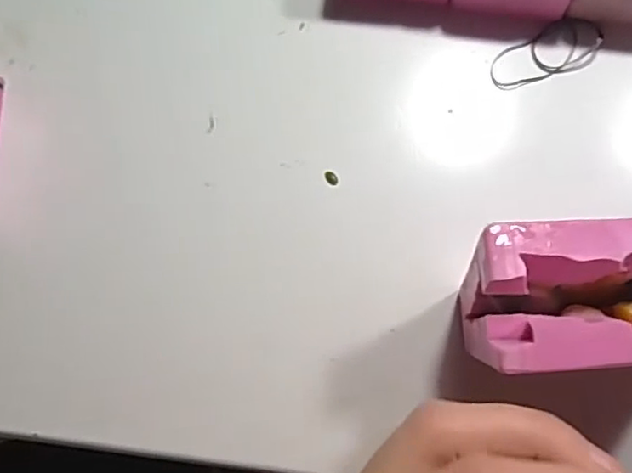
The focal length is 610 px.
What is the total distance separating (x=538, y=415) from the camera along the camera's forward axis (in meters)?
0.150

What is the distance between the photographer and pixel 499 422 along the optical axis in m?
0.146

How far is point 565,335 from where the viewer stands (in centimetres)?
16.3

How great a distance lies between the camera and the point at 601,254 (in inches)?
6.53

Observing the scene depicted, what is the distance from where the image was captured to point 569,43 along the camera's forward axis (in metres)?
0.250

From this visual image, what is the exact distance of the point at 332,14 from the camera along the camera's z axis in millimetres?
263

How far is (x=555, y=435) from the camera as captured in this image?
0.481 feet

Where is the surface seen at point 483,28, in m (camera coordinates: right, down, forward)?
(0.073, -0.090, 0.254)

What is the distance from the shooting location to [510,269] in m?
0.167

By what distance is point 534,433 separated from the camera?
14.5 centimetres
